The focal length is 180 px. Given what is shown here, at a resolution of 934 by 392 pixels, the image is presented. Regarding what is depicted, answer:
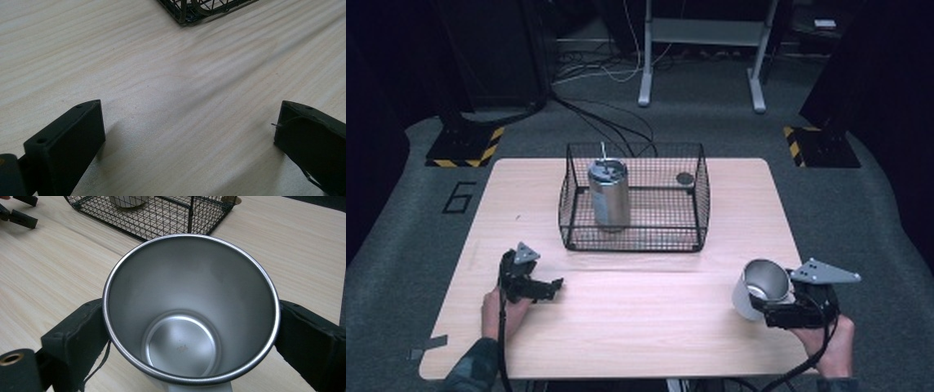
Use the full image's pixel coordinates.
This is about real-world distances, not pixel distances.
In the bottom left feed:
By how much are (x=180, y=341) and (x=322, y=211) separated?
0.481 meters

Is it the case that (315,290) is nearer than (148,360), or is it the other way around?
(148,360)

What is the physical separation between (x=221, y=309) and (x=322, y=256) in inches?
12.66

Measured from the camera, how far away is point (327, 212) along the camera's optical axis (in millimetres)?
397

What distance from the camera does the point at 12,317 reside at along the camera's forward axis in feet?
0.815

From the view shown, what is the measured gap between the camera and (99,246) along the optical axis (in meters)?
0.336

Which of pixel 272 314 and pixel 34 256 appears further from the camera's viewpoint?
pixel 34 256

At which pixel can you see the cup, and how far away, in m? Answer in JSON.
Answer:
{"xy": [192, 309], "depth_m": 0.136}

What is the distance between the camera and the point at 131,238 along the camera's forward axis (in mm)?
348

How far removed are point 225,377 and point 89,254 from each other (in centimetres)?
32.5

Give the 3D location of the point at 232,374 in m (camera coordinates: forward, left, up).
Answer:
(0.067, -0.023, -0.031)

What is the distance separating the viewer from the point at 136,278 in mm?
106

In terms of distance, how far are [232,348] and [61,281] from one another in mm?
288

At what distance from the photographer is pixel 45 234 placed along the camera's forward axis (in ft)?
1.175

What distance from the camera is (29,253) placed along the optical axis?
0.326 metres

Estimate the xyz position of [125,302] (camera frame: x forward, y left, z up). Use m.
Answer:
(0.102, 0.027, -0.005)

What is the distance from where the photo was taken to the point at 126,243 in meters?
0.340

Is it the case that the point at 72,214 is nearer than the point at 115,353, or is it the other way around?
the point at 115,353
